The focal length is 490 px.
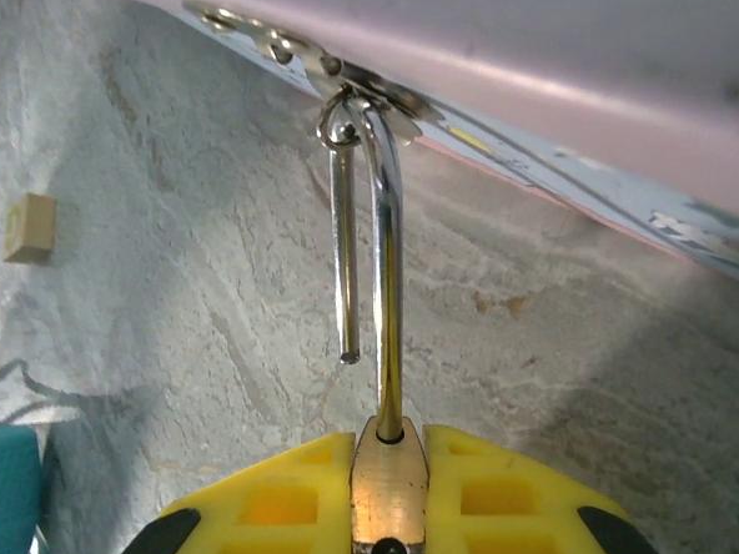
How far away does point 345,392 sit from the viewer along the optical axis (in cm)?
12.3

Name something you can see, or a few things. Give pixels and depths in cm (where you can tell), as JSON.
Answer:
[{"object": "table", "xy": [169, 345], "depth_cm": 17.7}, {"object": "metal clasp", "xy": [357, 87]}, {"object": "shackle", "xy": [385, 281], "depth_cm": 7.0}]

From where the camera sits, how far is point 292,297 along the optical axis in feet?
0.458

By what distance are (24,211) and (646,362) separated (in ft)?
0.951

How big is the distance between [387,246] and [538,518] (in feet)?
0.130

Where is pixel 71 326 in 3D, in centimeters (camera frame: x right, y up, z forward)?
(-14.0, -2.3, 23.2)

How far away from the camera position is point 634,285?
8.5 centimetres

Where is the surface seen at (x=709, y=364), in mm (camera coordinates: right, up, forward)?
(55, -14, 77)

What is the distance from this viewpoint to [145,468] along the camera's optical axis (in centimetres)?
17.6

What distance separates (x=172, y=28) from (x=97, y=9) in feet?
0.316

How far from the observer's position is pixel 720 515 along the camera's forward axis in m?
0.073

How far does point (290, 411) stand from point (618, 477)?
0.083 meters

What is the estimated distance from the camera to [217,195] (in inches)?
6.72

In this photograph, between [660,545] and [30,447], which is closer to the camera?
[660,545]

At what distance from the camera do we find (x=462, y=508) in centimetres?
7.3

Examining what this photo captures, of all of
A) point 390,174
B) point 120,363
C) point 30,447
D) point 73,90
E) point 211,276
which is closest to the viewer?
point 390,174

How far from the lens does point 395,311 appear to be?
0.237 ft

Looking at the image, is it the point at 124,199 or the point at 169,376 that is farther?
the point at 124,199
